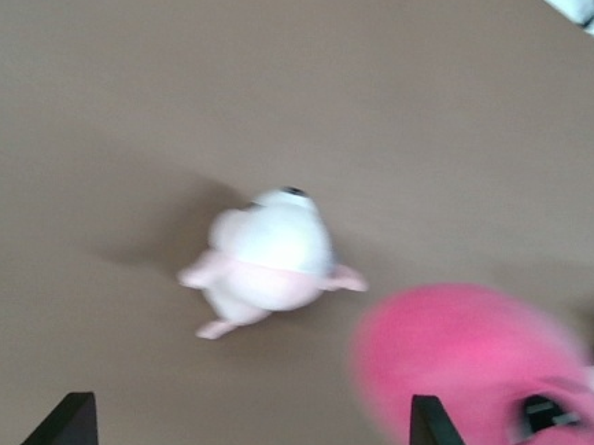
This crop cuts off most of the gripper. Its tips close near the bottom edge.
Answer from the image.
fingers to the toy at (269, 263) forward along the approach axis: 28.5 cm
